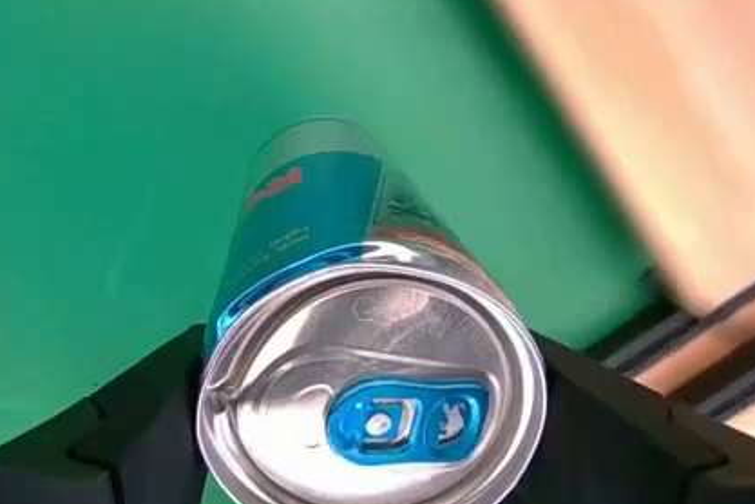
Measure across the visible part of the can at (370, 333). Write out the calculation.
Real span ≈ 4.8 cm
Opposite edges: (211, 468), (464, 254)
Span in pixels = √((464 − 211)² + (468 − 254)²) = 331 px
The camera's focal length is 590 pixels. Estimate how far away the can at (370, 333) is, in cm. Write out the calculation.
Distance = focal length × real span ÷ span in pixels = 590 × 4.8 ÷ 331 = 8.6 cm
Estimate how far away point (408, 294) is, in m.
0.08
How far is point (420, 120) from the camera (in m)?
0.25
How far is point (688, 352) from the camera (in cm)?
24.2
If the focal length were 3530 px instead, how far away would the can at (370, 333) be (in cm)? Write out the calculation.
Distance = focal length × real span ÷ span in pixels = 3530 × 4.8 ÷ 331 = 51.2 cm
